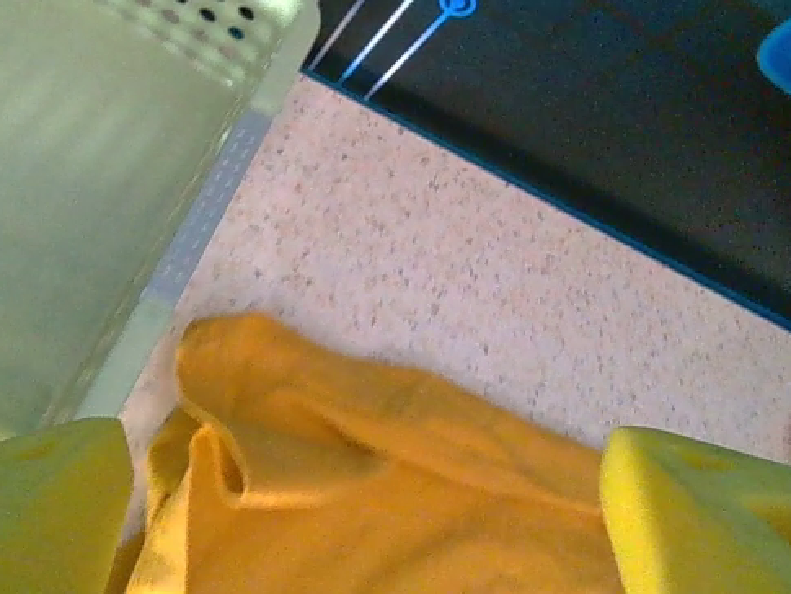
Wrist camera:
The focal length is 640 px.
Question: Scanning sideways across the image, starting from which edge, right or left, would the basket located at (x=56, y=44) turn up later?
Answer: Right

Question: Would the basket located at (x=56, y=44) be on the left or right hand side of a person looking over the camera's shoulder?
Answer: Left

